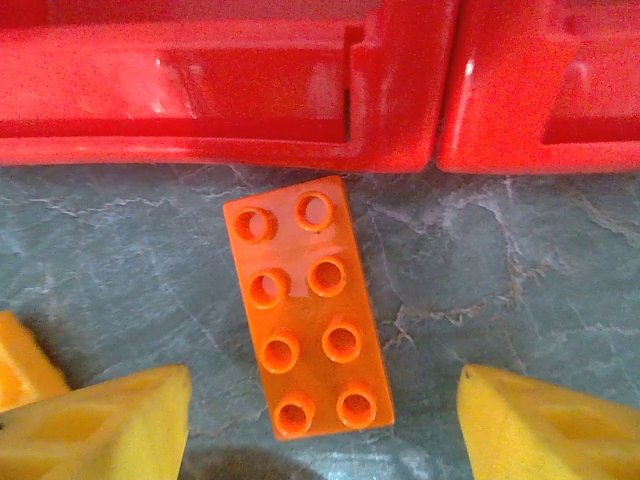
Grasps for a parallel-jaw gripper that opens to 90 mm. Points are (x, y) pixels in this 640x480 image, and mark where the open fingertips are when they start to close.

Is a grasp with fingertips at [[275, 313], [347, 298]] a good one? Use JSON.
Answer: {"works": false, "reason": "too_narrow"}

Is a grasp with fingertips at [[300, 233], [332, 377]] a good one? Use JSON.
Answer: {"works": false, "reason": "too_narrow"}

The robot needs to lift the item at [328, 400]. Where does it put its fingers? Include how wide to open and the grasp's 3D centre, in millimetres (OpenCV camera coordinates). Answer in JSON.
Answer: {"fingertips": [[216, 325], [413, 285]], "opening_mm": 55, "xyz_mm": [-4, 19, 104]}

